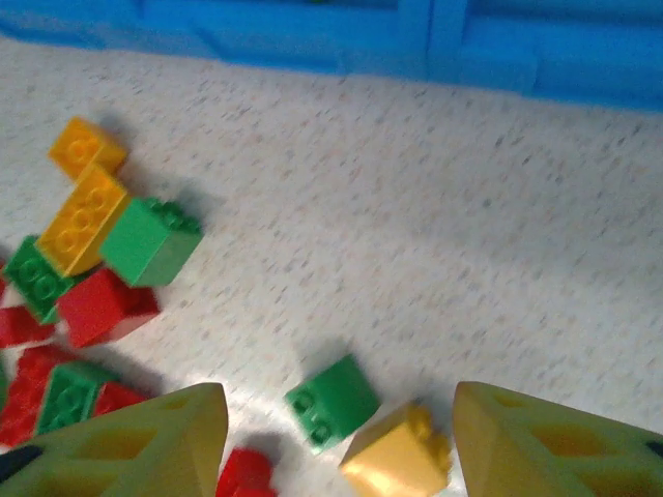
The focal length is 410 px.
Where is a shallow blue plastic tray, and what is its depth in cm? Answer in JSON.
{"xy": [583, 51], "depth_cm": 14.5}
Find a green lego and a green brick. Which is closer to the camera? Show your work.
Green lego: at (337, 401), depth ≈ 19.2 cm
Green brick: at (150, 242), depth ≈ 21.6 cm
Compare the depths: 19.2 < 21.6
Answer: green lego
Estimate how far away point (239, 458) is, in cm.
21.3
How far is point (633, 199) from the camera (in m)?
0.187
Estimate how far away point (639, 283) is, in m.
0.184
